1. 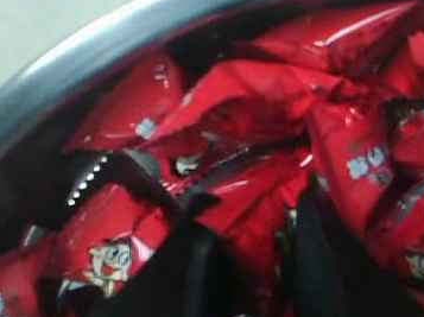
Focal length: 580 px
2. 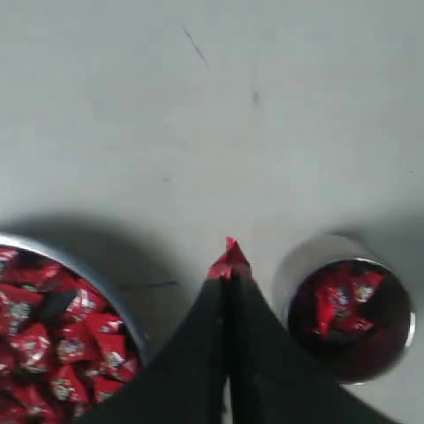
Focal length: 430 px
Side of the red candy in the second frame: left.
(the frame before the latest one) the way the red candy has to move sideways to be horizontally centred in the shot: right.
